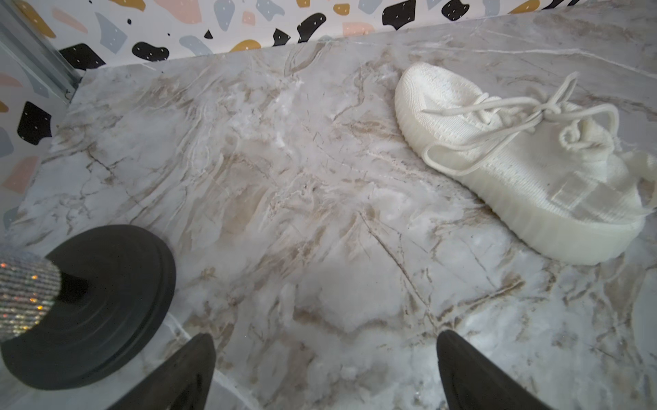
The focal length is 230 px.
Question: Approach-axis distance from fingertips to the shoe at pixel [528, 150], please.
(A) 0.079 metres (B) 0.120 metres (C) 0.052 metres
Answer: B

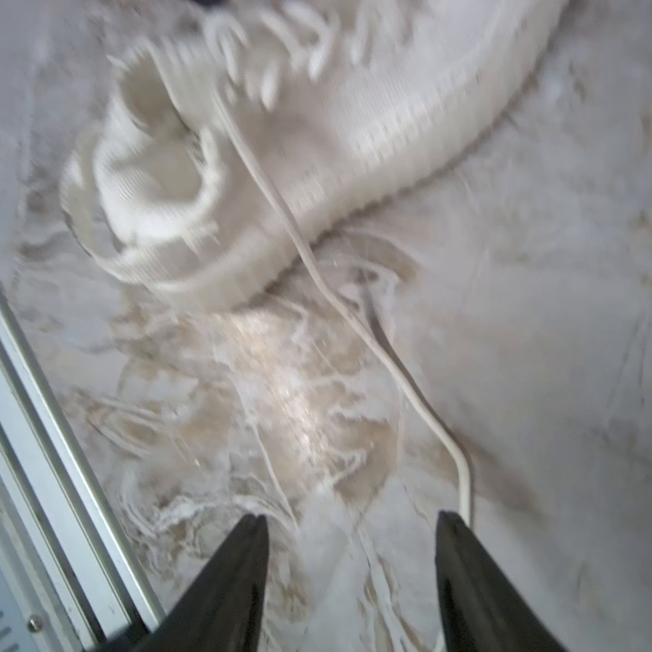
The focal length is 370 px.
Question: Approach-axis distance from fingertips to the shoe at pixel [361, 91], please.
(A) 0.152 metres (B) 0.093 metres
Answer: B

